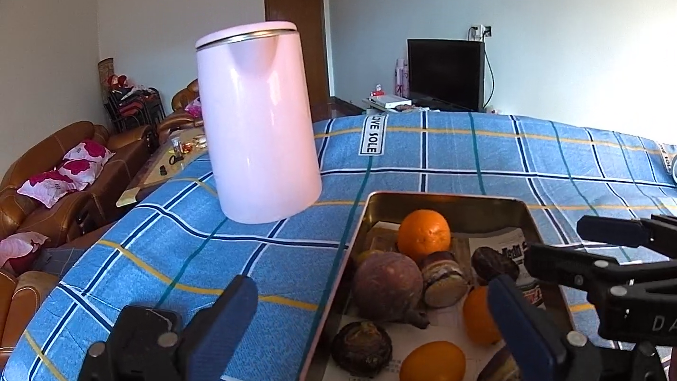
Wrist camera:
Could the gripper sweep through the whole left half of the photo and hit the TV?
No.
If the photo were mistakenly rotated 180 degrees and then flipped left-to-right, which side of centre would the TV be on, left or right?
Right.
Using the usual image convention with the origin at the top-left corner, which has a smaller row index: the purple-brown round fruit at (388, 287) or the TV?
The TV.
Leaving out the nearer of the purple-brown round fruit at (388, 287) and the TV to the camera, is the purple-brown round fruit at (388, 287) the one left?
No.
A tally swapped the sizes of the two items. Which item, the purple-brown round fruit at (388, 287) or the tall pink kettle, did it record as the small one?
The tall pink kettle.
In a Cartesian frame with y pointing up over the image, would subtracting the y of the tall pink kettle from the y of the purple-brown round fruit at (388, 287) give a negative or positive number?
Negative.
